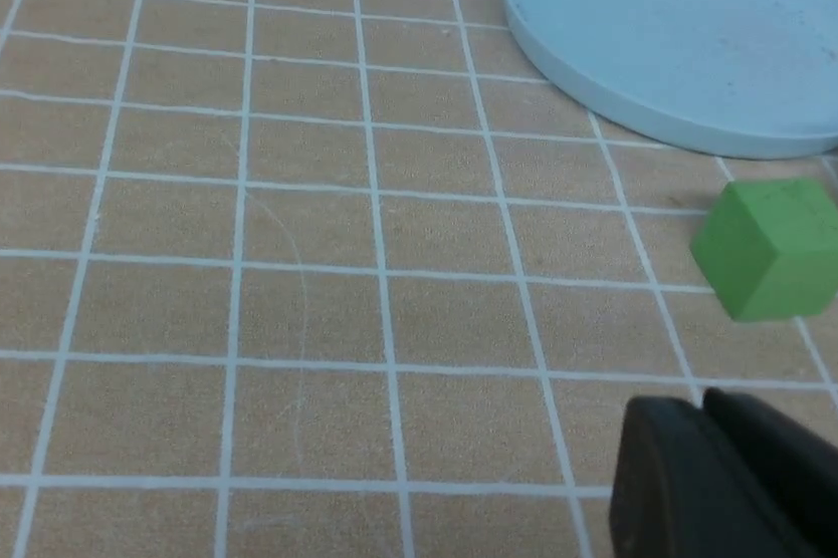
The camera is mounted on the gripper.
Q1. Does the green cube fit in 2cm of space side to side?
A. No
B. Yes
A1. A. No

